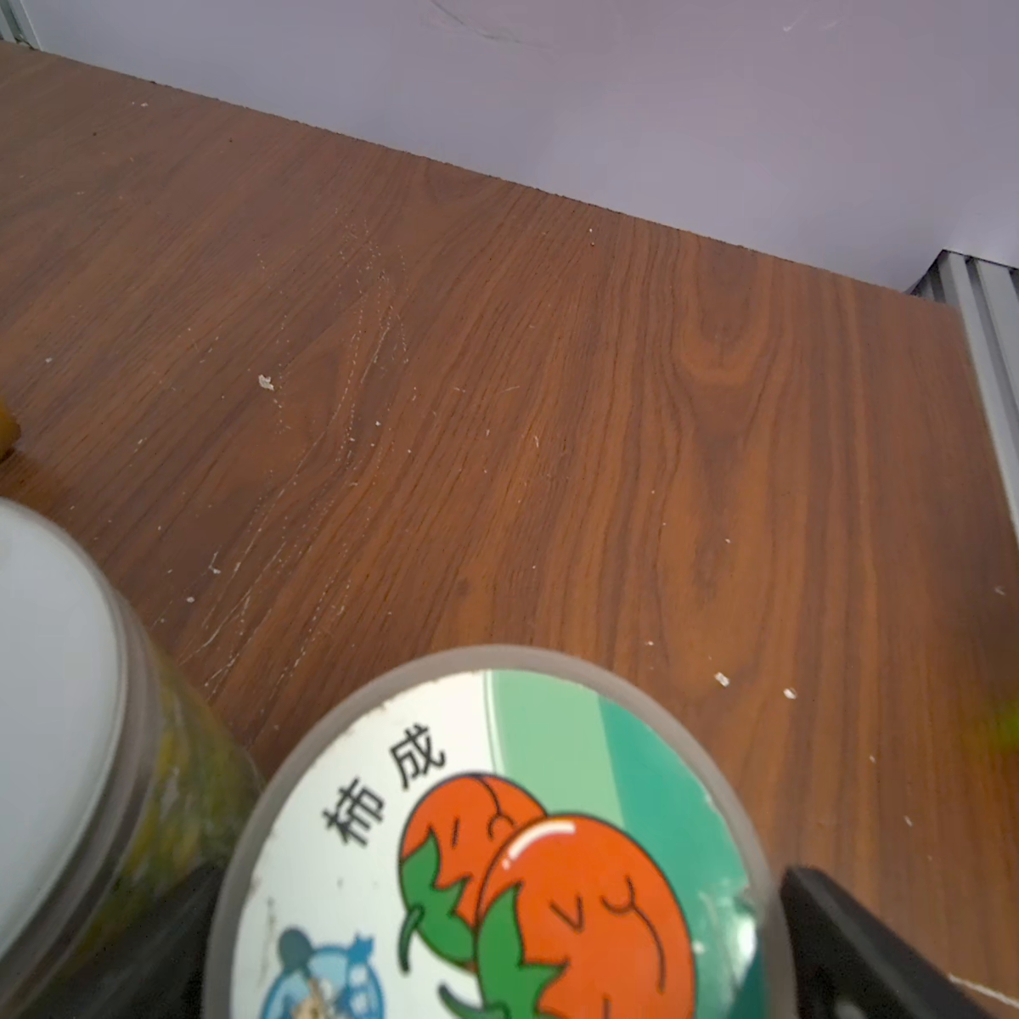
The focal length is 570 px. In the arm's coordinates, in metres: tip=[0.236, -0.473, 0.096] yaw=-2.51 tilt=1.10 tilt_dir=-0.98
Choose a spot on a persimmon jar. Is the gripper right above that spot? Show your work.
Persimmon jar: pixel (498, 848)
Going straight down, the gripper lands at: (501, 877)
Error right in the image: about -0.002 m
Error up in the image: about 0.000 m
Image right, in the arm's axes = (cos(yaw), sin(yaw)) = (cos(-2.51), sin(-2.51)) = (-0.807, -0.590)
Image up, in the arm's axes = (-sin(yaw), cos(yaw)) = (0.590, -0.807)
Move = error right * image right + error up * image up = -0.002 * (-0.807, -0.590) + 0.000 * (0.590, -0.807) = (0.002, 0.001) m
Target = tip + move = (0.236, -0.473) + (0.002, 0.001) = (0.238, -0.472) m
Distance to move = sqrt(0.002^2 + 0.001^2) = 0.002 m
Lined up (within 0.02 m)? 0.002 < 0.02, so yes
